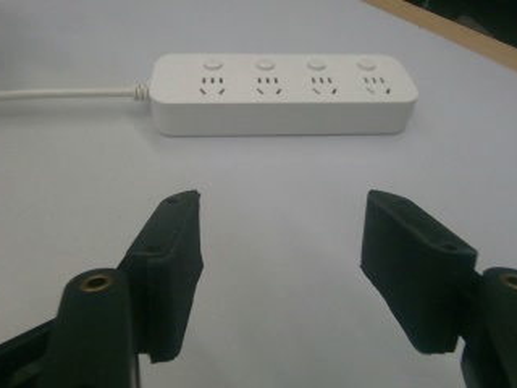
camera range to the power strip - 10 in
length (the power strip) - 8 in
